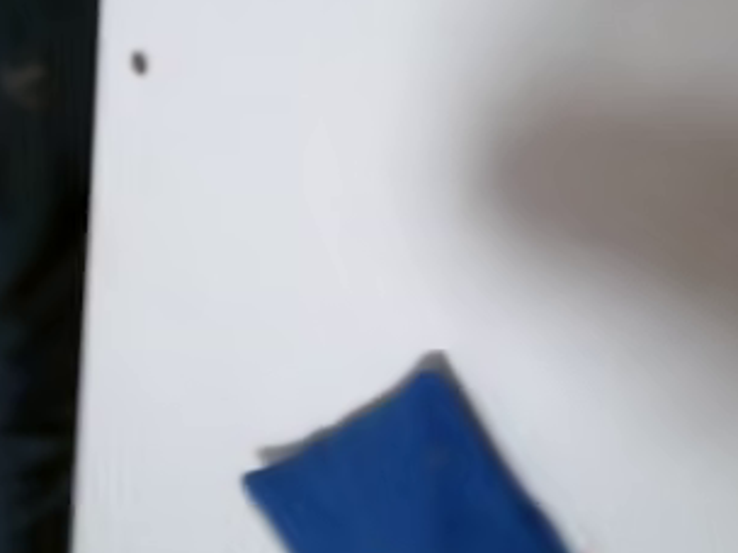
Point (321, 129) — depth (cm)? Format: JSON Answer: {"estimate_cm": 23.6}
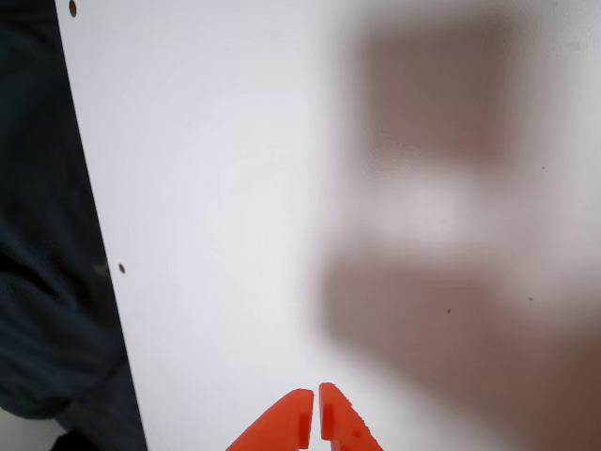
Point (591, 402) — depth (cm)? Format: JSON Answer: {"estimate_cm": 7.4}
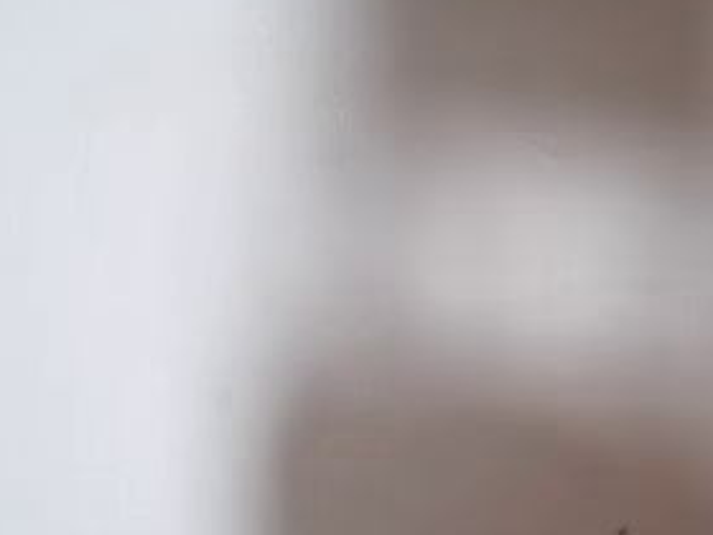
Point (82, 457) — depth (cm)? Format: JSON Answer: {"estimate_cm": 14.7}
